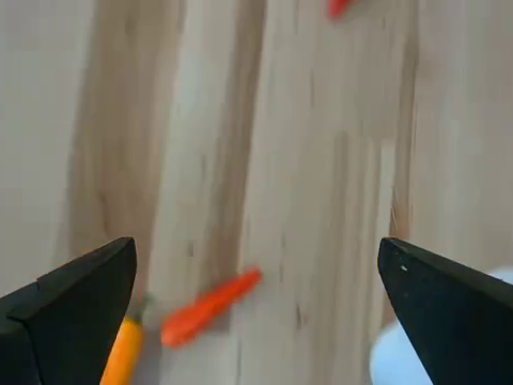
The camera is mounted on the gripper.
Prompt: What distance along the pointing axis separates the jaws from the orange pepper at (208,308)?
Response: About 4.0 centimeters along the axis.

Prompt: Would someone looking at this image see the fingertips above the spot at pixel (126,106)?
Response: No.

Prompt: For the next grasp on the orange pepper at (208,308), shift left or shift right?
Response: Looks like left.

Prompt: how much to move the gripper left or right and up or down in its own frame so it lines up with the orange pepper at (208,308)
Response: It's 2.0 centimeters left and 5.1 centimeters down in the gripper's frame.

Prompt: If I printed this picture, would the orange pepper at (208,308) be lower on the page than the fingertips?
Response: Yes.

